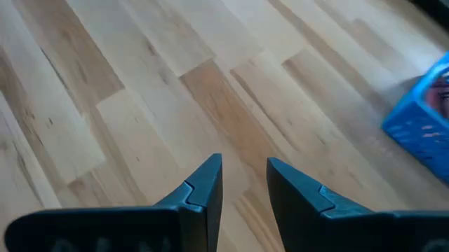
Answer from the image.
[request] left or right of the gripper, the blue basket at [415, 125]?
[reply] right
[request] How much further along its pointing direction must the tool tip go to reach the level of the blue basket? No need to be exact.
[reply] approx. 67mm
